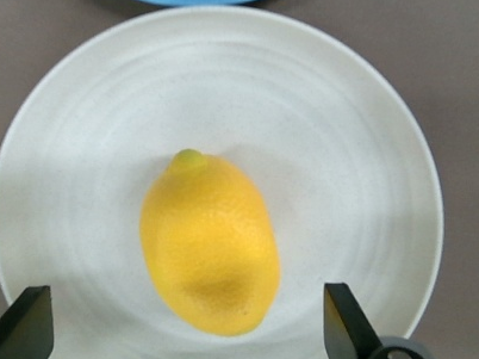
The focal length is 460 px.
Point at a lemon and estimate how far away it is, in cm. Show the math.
Pixel: (209, 247)
Opposite edges: (185, 149), (231, 334)
Apparent size = √((231 − 185)² + (334 − 149)²) = 191 px
True size ≈ 8.5 cm
Depth = focal length × true size ÷ apparent size = 460 × 8.5 ÷ 191 = 20.5 cm
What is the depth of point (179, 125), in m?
0.240
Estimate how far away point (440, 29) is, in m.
0.240
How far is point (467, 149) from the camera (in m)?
0.251
